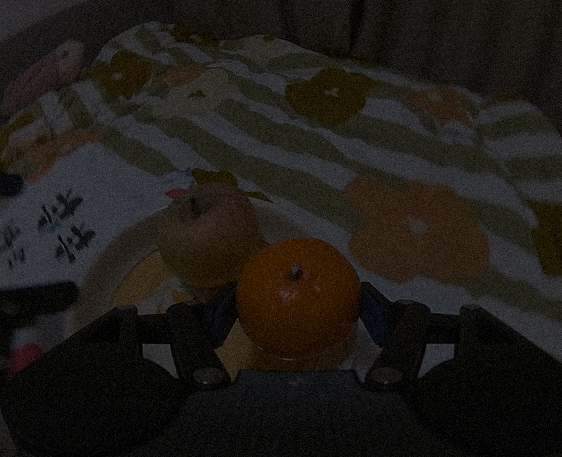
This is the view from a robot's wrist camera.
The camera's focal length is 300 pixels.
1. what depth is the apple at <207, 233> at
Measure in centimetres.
About 17.9 cm.
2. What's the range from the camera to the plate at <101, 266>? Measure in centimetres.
About 20.6 cm.
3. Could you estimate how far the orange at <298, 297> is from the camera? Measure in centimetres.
About 11.1 cm.
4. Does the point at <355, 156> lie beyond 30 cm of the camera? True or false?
True.
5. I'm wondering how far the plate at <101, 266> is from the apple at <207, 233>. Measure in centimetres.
About 10.4 cm.
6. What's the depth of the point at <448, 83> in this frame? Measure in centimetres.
About 90.8 cm.
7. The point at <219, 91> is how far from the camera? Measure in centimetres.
About 81.2 cm.
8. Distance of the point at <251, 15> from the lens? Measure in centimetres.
About 110.7 cm.
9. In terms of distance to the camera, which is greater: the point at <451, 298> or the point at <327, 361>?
The point at <451, 298>.
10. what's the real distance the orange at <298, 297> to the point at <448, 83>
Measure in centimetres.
About 115.5 cm.
